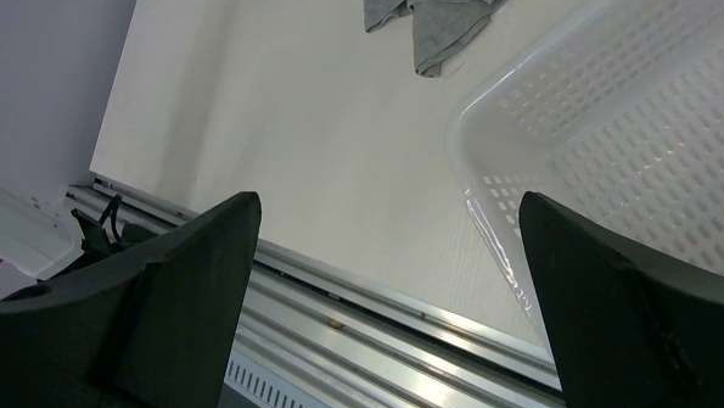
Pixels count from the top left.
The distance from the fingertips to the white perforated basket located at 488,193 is 18.2 centimetres.
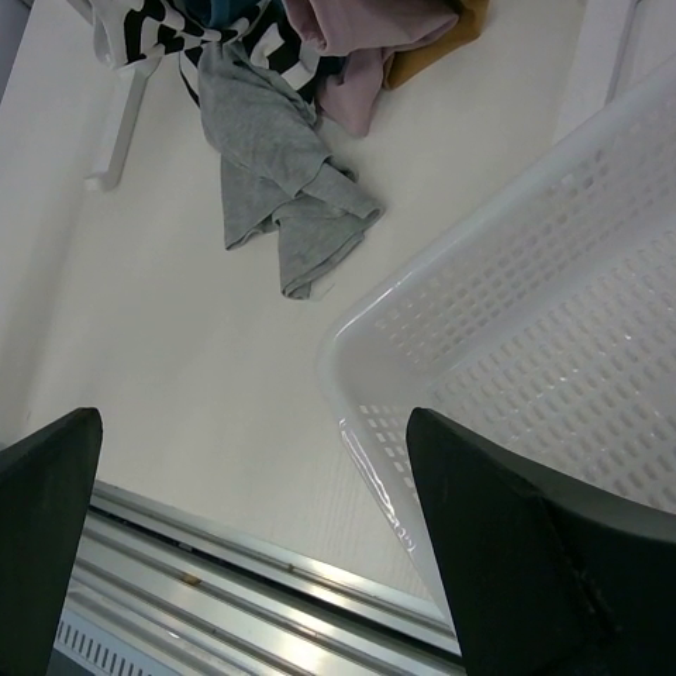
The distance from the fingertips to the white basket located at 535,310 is 30.8 centimetres.
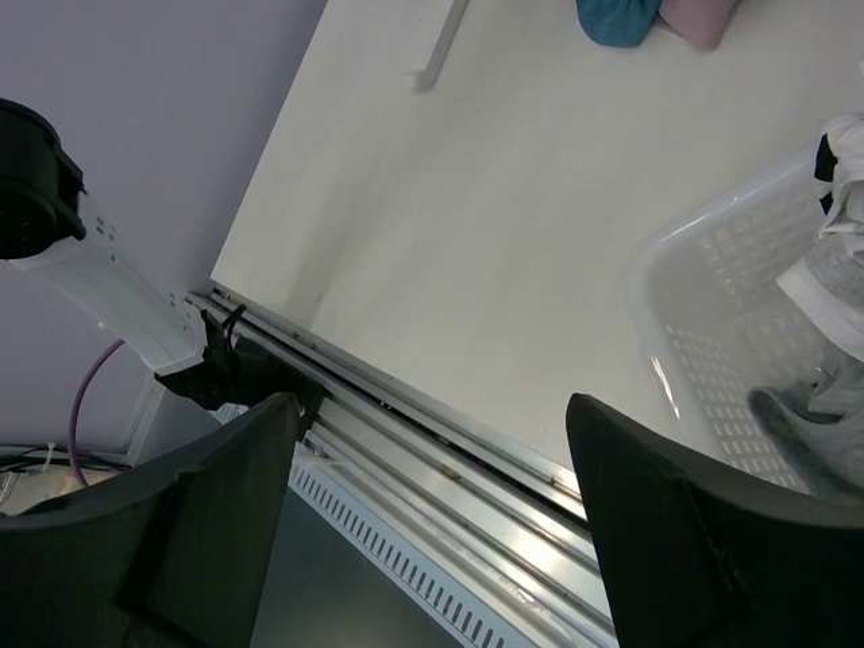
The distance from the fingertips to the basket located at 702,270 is 24.6 centimetres.
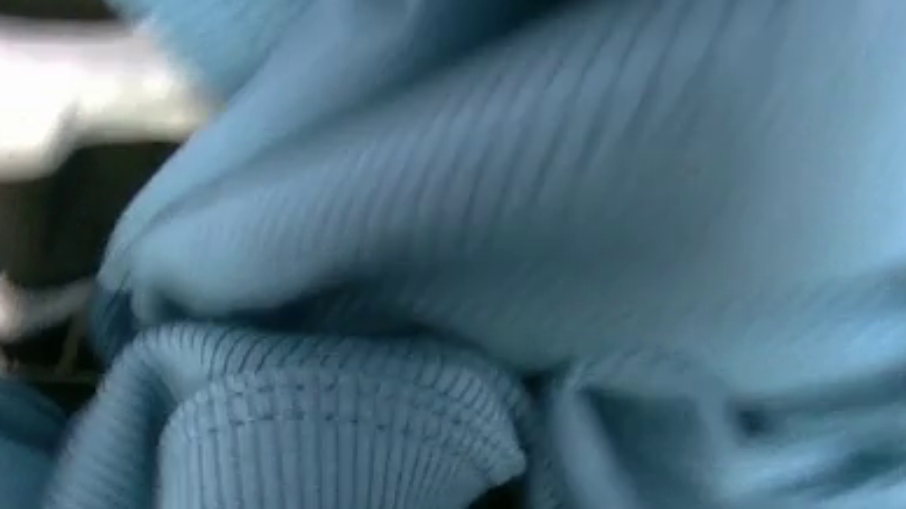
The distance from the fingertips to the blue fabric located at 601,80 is 7.5 centimetres.
